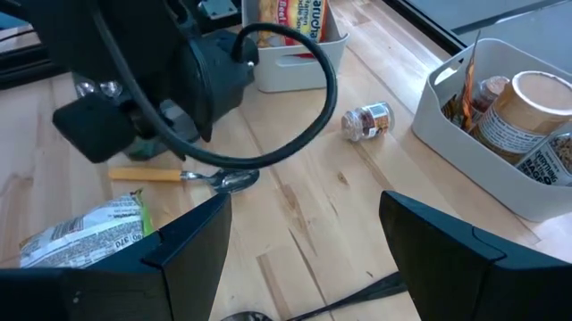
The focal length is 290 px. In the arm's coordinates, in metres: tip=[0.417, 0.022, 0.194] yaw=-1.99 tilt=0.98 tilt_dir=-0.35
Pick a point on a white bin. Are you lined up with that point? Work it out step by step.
White bin: pixel (539, 201)
Spot straight below the gripper: (315, 302)
Offset right in the image ≈ 0.224 m
Offset up in the image ≈ 0.084 m
Image right, in the arm's axes = (cos(yaw), sin(yaw)) = (cos(-1.99), sin(-1.99)) = (-0.407, -0.913)
Image up, in the arm's axes = (-sin(yaw), cos(yaw)) = (0.913, -0.407)
Move = offset right · image right + offset up · image up = 0.224 · (-0.407, -0.913) + 0.084 · (0.913, -0.407) = (-0.014, -0.239) m
New position = tip + move = (0.417, 0.022) + (-0.014, -0.239) = (0.403, -0.217) m
Length of the move = √((-0.014)² + (-0.239)²) = 0.239 m
Lined up (within 0.02 m)? 0.239 ≥ 0.02, so no
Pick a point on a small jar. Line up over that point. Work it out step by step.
Small jar: pixel (368, 120)
Spot straight below the gripper: (315, 302)
Offset right in the image ≈ 0.074 m
Offset up in the image ≈ 0.194 m
Image right, in the arm's axes = (cos(yaw), sin(yaw)) = (cos(-1.99), sin(-1.99)) = (-0.407, -0.913)
Image up, in the arm's axes = (-sin(yaw), cos(yaw)) = (0.913, -0.407)
Move = offset right · image right + offset up · image up = 0.074 · (-0.407, -0.913) + 0.194 · (0.913, -0.407) = (0.147, -0.147) m
New position = tip + move = (0.417, 0.022) + (0.147, -0.147) = (0.564, -0.125) m
Length of the move = √(0.147² + (-0.147)²) = 0.208 m
Lined up already (within 0.02 m)? 0.208 ≥ 0.02, so no
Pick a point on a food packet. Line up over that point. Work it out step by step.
Food packet: pixel (298, 18)
Spot straight below the gripper: (315, 302)
Offset right in the image ≈ -0.004 m
Offset up in the image ≈ 0.374 m
Image right, in the arm's axes = (cos(yaw), sin(yaw)) = (cos(-1.99), sin(-1.99)) = (-0.407, -0.913)
Image up, in the arm's axes = (-sin(yaw), cos(yaw)) = (0.913, -0.407)
Move = offset right · image right + offset up · image up = -0.004 · (-0.407, -0.913) + 0.374 · (0.913, -0.407) = (0.343, -0.149) m
New position = tip + move = (0.417, 0.022) + (0.343, -0.149) = (0.760, -0.127) m
Length of the move = √(0.343² + (-0.149)²) = 0.374 m
Lined up already (within 0.02 m)? 0.374 ≥ 0.02, so no
